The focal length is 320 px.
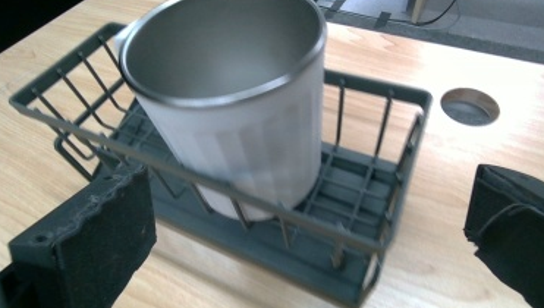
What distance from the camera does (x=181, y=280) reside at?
22.2 centimetres

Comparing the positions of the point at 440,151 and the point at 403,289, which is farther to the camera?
the point at 440,151

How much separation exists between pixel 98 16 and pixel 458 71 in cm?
47.5

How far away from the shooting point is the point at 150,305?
21.5 centimetres

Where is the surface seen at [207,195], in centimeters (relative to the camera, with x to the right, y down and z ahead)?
(-3.5, 2.3, 17.6)

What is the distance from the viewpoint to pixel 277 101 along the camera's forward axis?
114mm

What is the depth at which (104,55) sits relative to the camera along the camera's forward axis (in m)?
0.40

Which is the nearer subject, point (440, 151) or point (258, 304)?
point (258, 304)

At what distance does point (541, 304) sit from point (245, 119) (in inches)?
3.71

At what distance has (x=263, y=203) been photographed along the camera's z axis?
0.14 meters

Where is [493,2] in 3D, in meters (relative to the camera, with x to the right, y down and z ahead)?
(1.087, -0.745, 1.515)

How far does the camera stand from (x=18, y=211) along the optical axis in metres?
0.27

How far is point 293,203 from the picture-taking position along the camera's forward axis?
0.18 meters

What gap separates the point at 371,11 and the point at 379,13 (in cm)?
4.3

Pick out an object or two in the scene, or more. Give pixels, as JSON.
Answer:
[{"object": "wire basket", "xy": [371, 232]}]

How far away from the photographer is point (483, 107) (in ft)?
0.95

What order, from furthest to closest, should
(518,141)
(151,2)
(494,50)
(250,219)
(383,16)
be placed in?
(383,16) > (494,50) > (151,2) > (518,141) > (250,219)

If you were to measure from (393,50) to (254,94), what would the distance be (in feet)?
0.94
